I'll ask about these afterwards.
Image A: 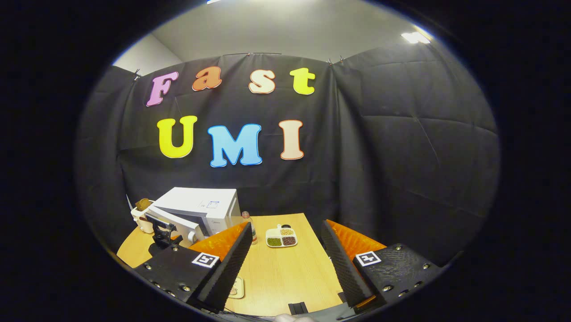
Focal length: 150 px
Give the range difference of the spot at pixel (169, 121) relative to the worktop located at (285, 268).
~10.3 in

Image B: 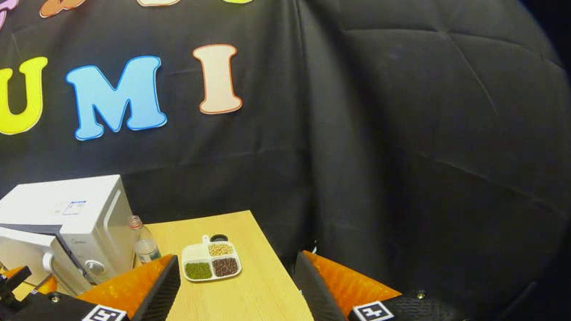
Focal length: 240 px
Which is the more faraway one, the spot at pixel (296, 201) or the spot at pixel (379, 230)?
the spot at pixel (296, 201)

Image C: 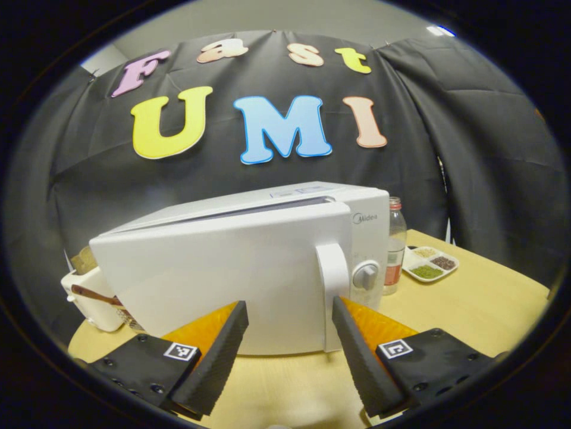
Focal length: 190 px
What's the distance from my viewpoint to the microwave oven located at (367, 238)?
~8.4 in

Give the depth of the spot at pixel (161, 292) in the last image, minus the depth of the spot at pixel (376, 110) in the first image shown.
-16.6 in

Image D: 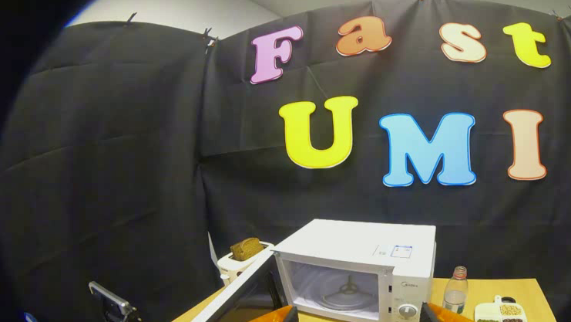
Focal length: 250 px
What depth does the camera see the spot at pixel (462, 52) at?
~27.5 in

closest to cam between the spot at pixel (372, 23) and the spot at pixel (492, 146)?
the spot at pixel (492, 146)

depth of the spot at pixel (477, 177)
~26.3 in

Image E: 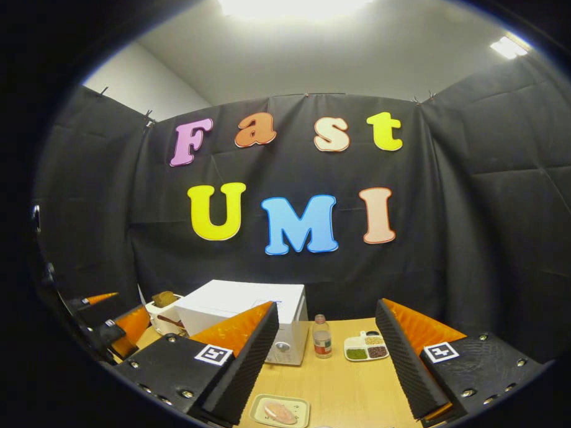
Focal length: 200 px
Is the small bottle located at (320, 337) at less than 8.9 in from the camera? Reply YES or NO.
NO

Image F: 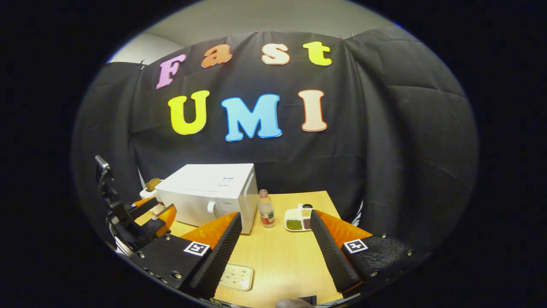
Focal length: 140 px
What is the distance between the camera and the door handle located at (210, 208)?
~15.3 in

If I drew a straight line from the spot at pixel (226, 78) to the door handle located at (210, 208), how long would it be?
~32.0 in

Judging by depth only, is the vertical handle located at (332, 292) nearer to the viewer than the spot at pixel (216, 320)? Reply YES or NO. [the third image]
NO

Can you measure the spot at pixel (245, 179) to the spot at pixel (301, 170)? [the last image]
~17.5 in

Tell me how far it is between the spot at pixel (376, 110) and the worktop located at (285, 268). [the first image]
~36.8 in

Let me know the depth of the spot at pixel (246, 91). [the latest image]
~28.7 in

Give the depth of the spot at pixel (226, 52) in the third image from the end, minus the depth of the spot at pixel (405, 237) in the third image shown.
36.7 in

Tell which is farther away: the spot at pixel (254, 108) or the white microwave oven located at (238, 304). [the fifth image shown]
the spot at pixel (254, 108)

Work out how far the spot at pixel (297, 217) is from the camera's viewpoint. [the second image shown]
~41.0 in

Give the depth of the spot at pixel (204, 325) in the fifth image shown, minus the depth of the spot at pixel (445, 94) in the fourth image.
-9.1 in

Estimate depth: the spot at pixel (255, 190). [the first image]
~37.0 in

